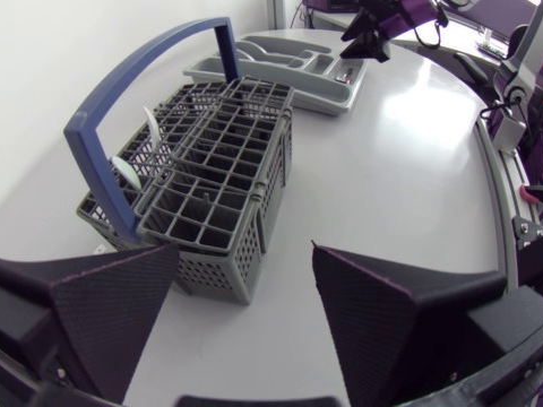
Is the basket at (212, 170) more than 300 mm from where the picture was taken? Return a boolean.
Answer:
false
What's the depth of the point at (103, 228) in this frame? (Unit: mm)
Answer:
Roughly 167 mm from the viewpoint.
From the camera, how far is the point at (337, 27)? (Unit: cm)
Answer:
101 cm or so.
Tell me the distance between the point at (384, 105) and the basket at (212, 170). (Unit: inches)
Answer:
I get 17 in.
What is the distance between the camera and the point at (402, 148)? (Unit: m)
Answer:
Close to 0.38 m.
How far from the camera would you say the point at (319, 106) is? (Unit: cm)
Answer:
Maybe 42 cm.
